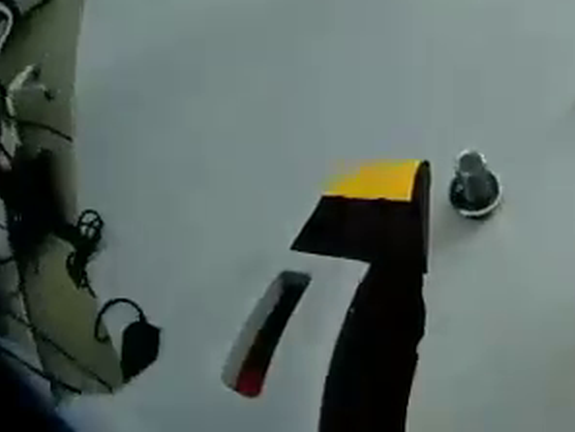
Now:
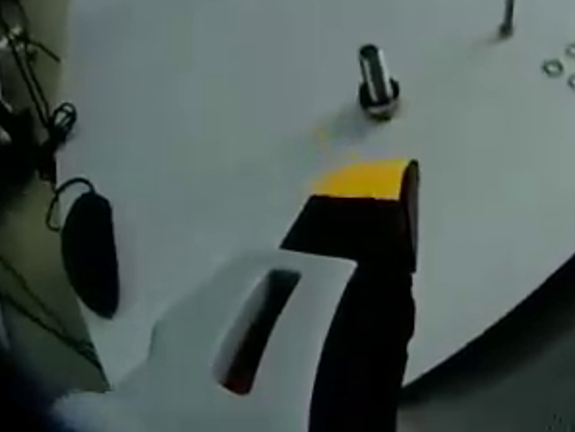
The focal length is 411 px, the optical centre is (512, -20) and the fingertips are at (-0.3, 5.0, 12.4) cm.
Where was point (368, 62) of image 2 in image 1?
[468, 169]
